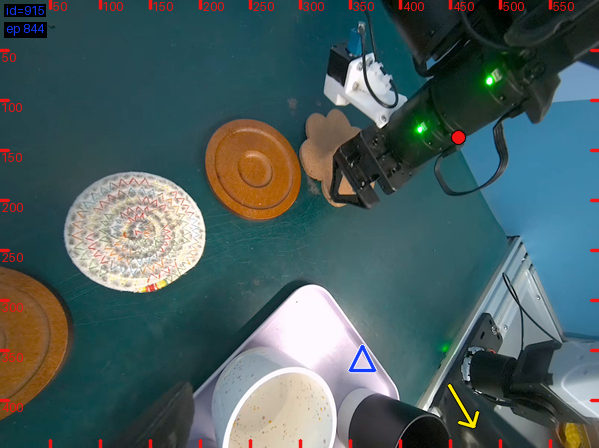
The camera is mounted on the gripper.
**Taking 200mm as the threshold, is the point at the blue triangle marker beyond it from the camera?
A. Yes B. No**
A

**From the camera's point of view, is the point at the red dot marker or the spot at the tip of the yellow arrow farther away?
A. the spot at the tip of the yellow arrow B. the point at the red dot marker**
B

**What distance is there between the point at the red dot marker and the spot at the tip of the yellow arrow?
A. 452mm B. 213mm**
B

